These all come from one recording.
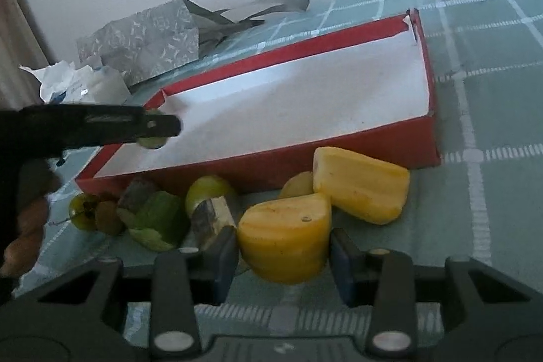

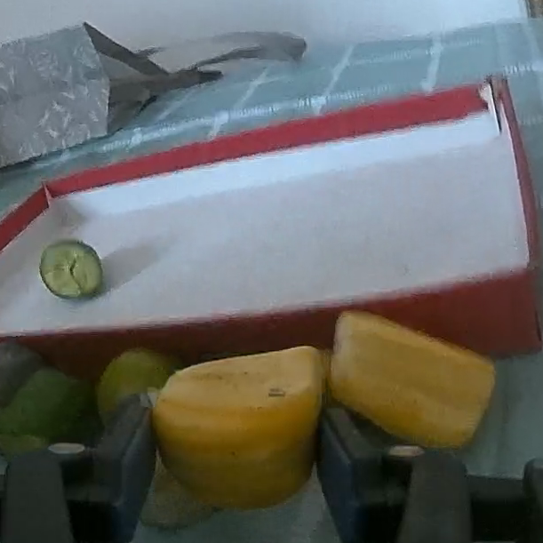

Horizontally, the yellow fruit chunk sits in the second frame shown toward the right.
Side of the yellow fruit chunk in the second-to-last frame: right.
